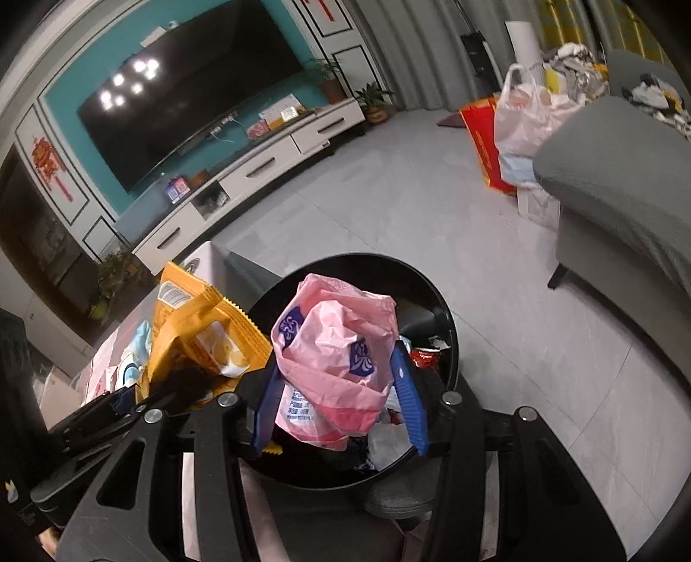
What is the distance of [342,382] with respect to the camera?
0.312 ft

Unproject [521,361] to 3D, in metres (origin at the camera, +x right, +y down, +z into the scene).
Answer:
(0.405, 0.181, 0.480)

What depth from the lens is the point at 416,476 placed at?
24.0 cm

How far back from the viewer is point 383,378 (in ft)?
0.349

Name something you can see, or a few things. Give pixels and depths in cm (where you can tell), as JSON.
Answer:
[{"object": "crumpled pink wrapper", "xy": [335, 359], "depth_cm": 10.0}, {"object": "full white plastic bag", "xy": [525, 117], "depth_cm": 45.4}, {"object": "grey sofa", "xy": [618, 182]}, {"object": "large dark screen", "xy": [190, 100], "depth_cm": 135.9}, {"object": "red paper bag", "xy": [486, 138], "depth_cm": 73.3}, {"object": "round black trash bin", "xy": [447, 311], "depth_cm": 17.6}]

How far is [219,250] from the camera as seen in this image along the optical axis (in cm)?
53.3

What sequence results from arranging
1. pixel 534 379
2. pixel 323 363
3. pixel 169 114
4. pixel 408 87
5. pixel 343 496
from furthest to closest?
pixel 408 87 → pixel 169 114 → pixel 534 379 → pixel 343 496 → pixel 323 363

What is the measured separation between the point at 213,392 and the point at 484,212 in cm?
96.4

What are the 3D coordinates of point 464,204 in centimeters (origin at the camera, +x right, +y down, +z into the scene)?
(46.3, -29.2, 90.9)

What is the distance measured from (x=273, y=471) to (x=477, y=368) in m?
0.514

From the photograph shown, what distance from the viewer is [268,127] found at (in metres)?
1.767

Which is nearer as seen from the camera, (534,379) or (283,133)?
(534,379)

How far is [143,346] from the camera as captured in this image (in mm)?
281

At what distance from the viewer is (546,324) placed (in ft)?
1.633

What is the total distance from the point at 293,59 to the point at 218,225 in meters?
1.444

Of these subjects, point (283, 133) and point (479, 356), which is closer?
point (479, 356)

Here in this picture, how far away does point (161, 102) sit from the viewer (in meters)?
1.252

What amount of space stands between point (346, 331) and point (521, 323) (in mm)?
619
